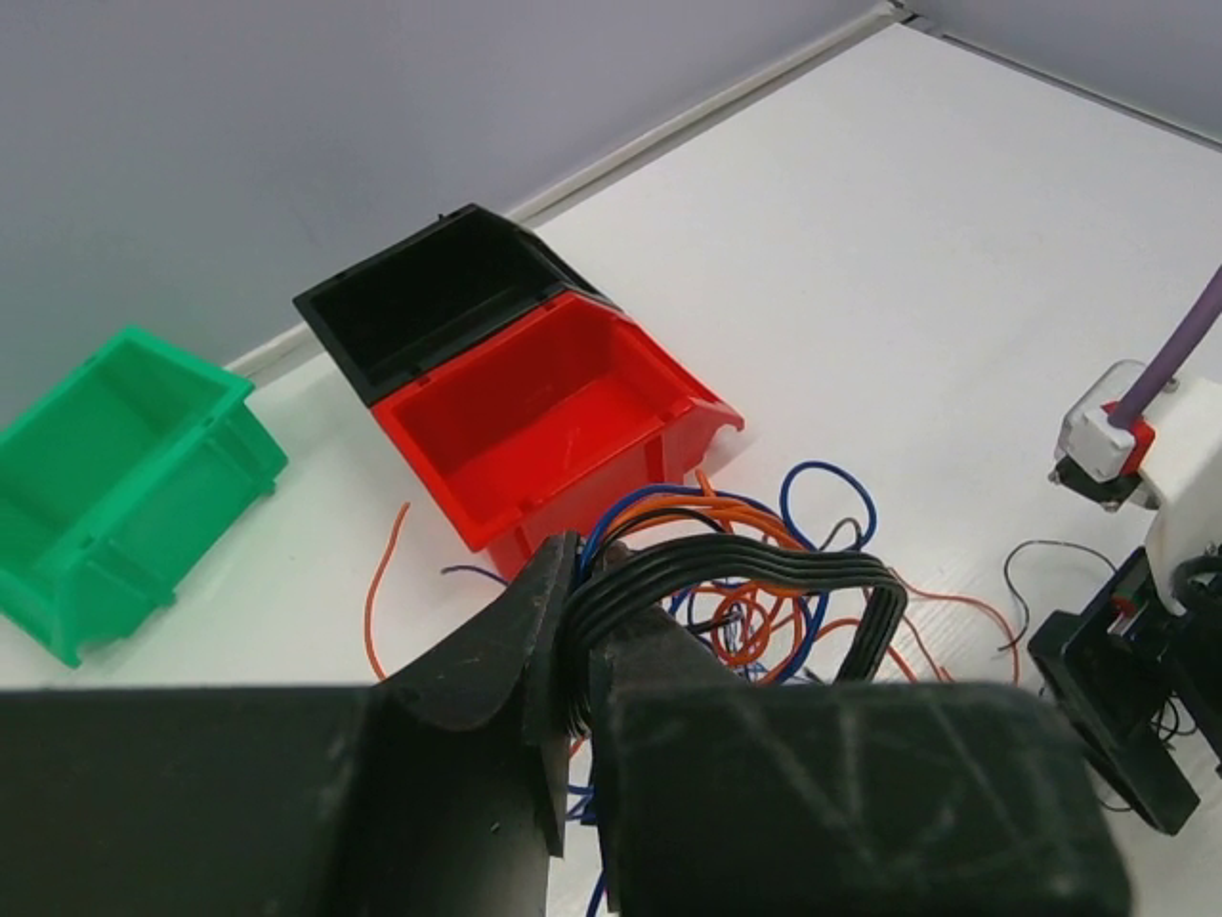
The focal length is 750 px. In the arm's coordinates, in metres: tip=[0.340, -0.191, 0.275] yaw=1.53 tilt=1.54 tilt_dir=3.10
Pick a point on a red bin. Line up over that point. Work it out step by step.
Red bin: pixel (545, 409)
Where the gripper would land: (670, 829)
Error right in the image ≈ -0.069 m
Error up in the image ≈ 0.258 m
Image right, in the arm's axes = (cos(yaw), sin(yaw)) = (cos(1.53), sin(1.53)) = (0.041, 0.999)
Image up, in the arm's axes = (-sin(yaw), cos(yaw)) = (-0.999, 0.041)
Move = error right × image right + error up × image up = -0.069 × (0.041, 0.999) + 0.258 × (-0.999, 0.041) = (-0.261, -0.058) m
Goal = tip + move = (0.340, -0.191) + (-0.261, -0.058) = (0.079, -0.249) m
Distance to move = √((-0.261)² + (-0.058)²) = 0.267 m
Lined up to begin with (within 0.02 m)? 0.267 ≥ 0.02, so no
